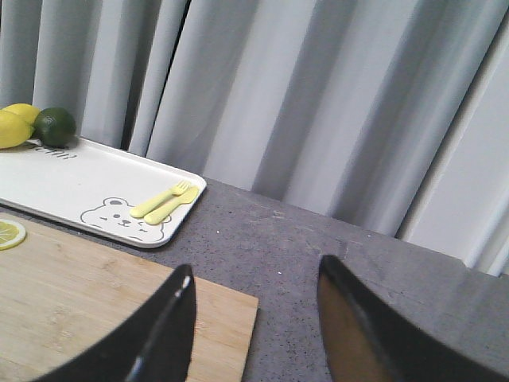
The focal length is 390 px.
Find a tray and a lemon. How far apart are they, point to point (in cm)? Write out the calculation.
Tray: pixel (83, 186), depth ≈ 60.3 cm
Lemon: pixel (17, 130), depth ≈ 63.1 cm
Offset across the image ≈ 14.7 cm
Depth offset = 63.1 - 60.3 = 2.8 cm
Straight-line distance = √(offset across the image² + depth offset²) = √(14.7² + 2.8²) = 15.0 cm
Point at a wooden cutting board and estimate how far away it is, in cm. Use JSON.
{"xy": [69, 288], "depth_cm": 39.1}
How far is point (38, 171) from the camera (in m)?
0.606
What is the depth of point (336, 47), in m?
0.698
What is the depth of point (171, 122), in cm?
76.3
